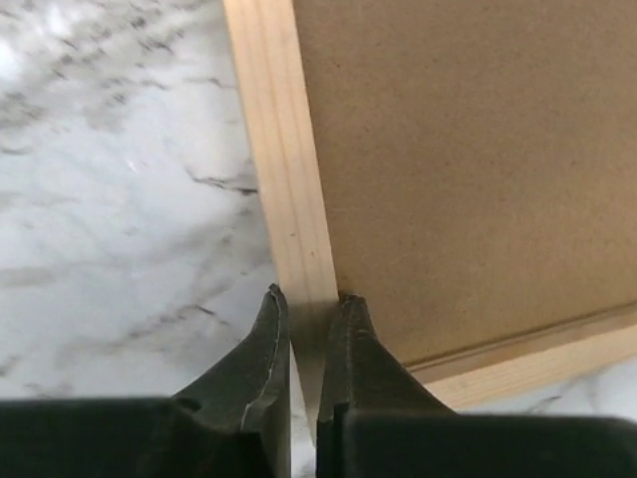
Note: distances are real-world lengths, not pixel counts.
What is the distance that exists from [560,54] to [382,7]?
55 millimetres

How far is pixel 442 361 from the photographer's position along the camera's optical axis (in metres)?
0.165

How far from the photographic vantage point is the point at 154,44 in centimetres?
13.0

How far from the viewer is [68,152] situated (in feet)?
0.443

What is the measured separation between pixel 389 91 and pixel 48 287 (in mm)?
107

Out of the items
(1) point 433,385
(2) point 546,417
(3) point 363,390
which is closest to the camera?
(2) point 546,417

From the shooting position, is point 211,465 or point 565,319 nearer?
point 211,465

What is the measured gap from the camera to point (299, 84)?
12.7cm

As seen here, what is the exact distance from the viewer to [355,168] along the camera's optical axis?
0.145m

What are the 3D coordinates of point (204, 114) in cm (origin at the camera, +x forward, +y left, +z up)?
(13.8, 2.9, 3.2)

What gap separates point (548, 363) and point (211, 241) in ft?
0.371

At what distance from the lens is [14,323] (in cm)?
14.7

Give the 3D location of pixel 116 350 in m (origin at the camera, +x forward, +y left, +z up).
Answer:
(0.156, 0.059, -0.033)

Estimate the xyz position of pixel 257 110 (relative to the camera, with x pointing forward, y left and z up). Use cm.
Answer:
(12.6, 1.5, 3.1)

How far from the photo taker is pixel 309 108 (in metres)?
0.129

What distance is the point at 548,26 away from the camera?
0.144 m

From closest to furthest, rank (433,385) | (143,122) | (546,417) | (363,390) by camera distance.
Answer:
(546,417) → (363,390) → (143,122) → (433,385)

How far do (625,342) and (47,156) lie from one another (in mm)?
183

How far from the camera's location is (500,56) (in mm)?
144

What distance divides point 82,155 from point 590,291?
6.32 inches

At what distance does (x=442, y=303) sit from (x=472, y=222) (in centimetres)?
2.7

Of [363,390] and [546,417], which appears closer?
[546,417]

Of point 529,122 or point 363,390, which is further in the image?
point 529,122
